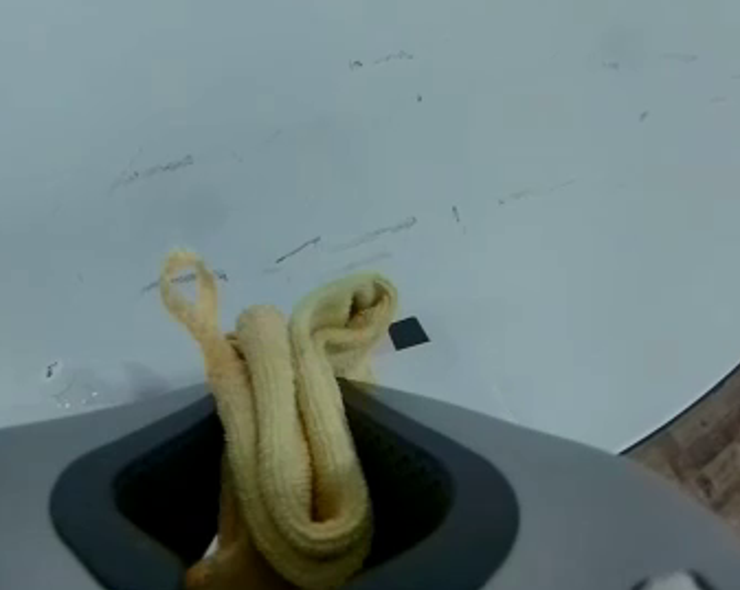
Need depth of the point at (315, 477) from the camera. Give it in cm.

roughly 9.1 cm

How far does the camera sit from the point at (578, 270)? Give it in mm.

roughly 356 mm

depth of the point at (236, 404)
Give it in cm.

roughly 8.1 cm

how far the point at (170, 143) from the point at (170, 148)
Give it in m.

roughly 0.003 m

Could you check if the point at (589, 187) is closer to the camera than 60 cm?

yes

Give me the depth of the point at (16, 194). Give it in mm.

roughly 171 mm

